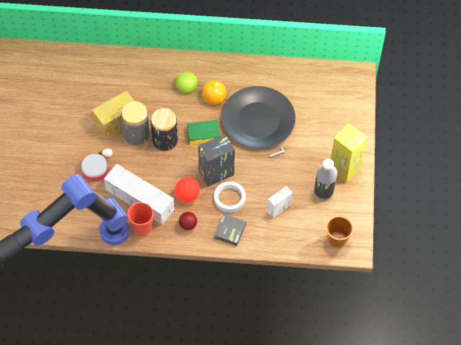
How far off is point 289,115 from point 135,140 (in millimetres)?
501

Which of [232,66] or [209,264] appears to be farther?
[209,264]

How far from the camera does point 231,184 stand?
12.404 feet

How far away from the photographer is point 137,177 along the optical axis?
3732 millimetres

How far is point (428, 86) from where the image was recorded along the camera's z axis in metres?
4.895

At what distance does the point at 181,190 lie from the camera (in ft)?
12.215

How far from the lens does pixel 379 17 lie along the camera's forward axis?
5.062 metres

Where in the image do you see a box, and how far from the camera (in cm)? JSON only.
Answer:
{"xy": [230, 230], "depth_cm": 370.4}

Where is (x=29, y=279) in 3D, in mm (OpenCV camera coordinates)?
(-728, 388, 4458)

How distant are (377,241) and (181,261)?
729 millimetres

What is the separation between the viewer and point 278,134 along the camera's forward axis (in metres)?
3.887

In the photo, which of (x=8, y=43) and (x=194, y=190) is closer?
(x=194, y=190)

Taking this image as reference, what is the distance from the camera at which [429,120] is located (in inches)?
189.59

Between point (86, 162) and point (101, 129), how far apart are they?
136mm

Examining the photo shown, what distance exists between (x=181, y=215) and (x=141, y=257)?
84.3 centimetres

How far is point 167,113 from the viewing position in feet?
12.391

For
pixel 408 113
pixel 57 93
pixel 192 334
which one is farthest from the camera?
pixel 408 113

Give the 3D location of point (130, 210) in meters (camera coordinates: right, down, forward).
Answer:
(-0.297, 0.113, 3.659)
